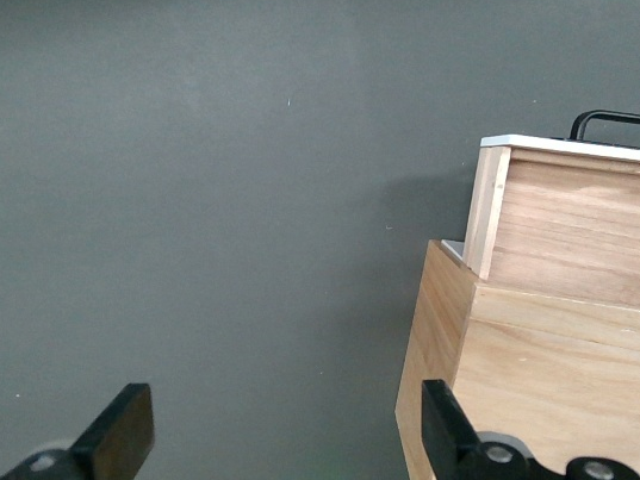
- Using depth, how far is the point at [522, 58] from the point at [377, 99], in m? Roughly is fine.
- 0.18 metres
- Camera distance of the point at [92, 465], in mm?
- It's 113 millimetres away.
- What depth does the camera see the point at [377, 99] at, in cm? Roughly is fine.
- It's 57 centimetres away.
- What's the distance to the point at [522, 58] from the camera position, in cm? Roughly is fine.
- Roughly 56 centimetres.
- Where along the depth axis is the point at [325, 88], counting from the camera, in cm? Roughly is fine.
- Depth: 57 centimetres.
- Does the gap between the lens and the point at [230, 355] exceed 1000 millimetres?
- no
